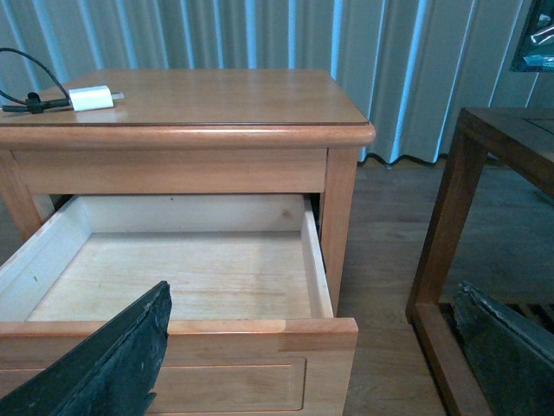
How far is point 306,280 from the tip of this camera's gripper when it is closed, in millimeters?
346

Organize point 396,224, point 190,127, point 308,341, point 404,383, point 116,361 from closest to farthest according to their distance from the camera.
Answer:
point 116,361 < point 308,341 < point 190,127 < point 404,383 < point 396,224

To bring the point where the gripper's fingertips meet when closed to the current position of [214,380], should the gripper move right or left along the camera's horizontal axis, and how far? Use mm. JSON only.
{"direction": "left", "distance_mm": 60}

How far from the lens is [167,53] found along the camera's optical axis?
135.4 cm

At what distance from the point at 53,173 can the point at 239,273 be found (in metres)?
0.263

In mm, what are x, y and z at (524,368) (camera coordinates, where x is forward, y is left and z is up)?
(74, -54, -34)

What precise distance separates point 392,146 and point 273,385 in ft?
4.603

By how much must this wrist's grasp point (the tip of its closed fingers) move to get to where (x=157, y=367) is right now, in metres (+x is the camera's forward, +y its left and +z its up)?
(-0.011, 0.039, -0.018)

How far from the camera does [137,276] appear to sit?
1.513 feet

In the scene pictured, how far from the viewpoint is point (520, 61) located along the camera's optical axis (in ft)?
1.012

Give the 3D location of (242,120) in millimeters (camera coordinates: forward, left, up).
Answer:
(404, 41, 108)

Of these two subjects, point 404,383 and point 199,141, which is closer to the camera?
point 199,141

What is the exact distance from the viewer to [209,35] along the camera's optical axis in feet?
4.350

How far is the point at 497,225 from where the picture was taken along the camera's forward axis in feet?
3.722

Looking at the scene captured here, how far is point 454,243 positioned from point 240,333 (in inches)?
21.33

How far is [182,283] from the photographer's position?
0.449 metres

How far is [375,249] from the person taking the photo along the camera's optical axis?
3.328ft

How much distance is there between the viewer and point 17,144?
15.45 inches

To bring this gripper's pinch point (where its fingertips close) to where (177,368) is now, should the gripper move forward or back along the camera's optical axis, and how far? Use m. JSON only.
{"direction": "forward", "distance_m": 0.176}

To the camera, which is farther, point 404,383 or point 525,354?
point 404,383

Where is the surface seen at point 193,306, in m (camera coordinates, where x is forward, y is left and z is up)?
(0.415, 0.101, -0.113)

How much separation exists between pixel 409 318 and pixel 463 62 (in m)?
1.072

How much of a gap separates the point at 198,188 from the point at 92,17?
4.074 feet

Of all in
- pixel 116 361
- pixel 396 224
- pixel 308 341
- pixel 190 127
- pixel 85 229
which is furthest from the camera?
pixel 396 224

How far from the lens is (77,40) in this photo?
1317 millimetres

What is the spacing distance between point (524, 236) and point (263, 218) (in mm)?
981

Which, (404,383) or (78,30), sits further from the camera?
(78,30)
